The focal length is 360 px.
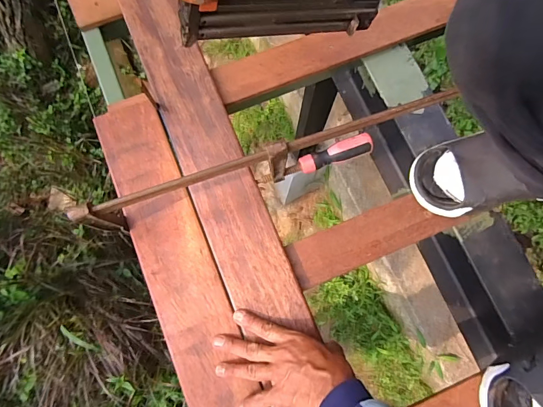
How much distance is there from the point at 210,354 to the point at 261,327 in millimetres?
72

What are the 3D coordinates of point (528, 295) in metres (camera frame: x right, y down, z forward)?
(0.352, 0.126, 0.494)

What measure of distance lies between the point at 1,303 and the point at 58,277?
0.37 m

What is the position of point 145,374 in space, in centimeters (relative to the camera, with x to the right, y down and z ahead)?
(-77.1, 104.5, 220.3)

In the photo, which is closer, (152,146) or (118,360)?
(152,146)

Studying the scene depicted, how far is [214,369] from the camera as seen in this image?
0.43 metres

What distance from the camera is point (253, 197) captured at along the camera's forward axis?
1.596ft

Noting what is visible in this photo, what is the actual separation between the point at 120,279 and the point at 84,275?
0.22 meters

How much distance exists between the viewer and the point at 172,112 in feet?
1.68

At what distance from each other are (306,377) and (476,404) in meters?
0.24

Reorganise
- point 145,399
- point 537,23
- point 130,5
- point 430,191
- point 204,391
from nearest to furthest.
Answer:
1. point 537,23
2. point 204,391
3. point 430,191
4. point 130,5
5. point 145,399

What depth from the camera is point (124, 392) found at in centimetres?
217.5

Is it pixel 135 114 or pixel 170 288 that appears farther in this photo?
pixel 135 114

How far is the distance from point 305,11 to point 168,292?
0.36 metres

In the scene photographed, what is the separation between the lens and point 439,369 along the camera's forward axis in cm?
234.6

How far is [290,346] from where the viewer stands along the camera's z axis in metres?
0.40

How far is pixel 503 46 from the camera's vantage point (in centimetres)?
18.7

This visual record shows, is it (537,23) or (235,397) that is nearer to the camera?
(537,23)

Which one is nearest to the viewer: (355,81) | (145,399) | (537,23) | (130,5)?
(537,23)

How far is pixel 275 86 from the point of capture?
546mm

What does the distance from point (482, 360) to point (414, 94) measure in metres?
0.46

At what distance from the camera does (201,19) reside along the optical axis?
0.33 meters

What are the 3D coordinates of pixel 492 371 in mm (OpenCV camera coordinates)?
(273, 207, 445)
